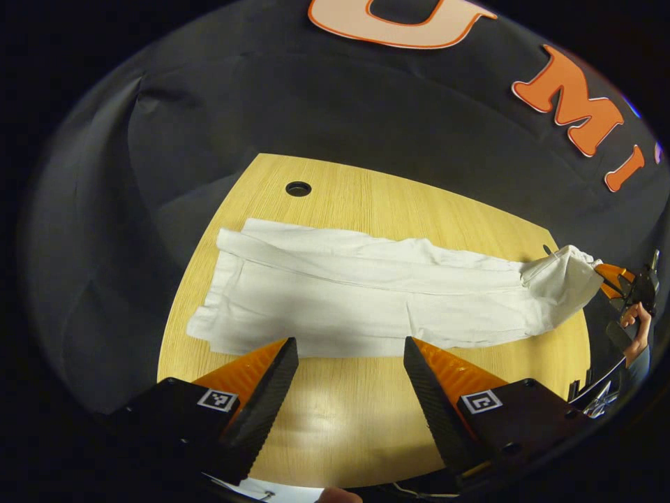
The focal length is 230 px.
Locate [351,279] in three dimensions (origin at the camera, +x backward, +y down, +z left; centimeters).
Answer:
(-34.5, 5.0, -2.5)

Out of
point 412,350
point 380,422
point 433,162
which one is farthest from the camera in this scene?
point 433,162

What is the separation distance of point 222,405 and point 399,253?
37.6 cm

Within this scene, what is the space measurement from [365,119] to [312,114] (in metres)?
0.11

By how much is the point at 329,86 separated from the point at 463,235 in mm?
473

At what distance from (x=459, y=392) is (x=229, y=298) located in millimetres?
302

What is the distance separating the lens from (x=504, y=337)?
31.8 cm

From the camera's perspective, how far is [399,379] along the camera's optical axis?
0.852 feet

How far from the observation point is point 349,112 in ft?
1.21

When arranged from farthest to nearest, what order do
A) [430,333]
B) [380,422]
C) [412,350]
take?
[430,333] → [380,422] → [412,350]

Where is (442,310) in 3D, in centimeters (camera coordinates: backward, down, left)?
(-33.5, 11.4, -18.2)

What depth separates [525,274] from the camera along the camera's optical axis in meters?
0.41

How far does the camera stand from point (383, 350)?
0.28m

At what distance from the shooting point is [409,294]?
1.132 ft

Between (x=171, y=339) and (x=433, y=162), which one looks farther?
(x=433, y=162)

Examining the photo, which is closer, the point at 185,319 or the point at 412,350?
the point at 412,350

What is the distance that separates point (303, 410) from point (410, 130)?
590 mm

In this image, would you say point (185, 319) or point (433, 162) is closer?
point (185, 319)

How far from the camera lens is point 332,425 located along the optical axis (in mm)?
208

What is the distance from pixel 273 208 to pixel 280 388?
373 millimetres

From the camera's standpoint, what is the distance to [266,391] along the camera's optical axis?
8.2 centimetres

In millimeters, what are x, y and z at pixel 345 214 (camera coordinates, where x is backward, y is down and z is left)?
(-437, -83, -20)

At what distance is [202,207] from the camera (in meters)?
0.49
